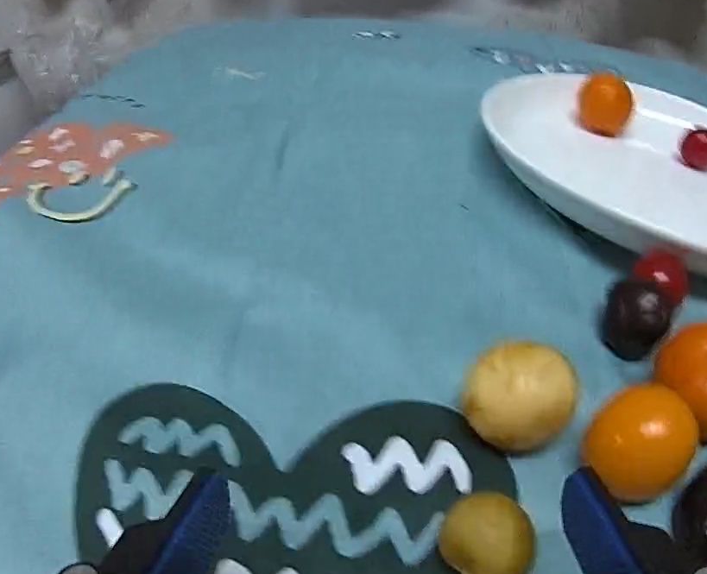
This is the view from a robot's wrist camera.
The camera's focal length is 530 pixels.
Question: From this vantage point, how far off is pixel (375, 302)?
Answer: Approximately 22.3 centimetres.

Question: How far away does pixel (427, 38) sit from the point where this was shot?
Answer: Somewhere near 53.6 centimetres.

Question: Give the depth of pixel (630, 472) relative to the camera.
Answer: The camera is 13.9 centimetres from pixel (630, 472).

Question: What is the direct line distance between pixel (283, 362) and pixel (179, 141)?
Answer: Estimated: 21.6 centimetres.

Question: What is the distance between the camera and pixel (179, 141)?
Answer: 34.3 centimetres from the camera.

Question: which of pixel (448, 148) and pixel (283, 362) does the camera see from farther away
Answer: It would be pixel (448, 148).

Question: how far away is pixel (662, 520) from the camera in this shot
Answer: I'd estimate 14.2 centimetres.

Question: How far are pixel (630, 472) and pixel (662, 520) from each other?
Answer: Estimated: 2.7 centimetres.

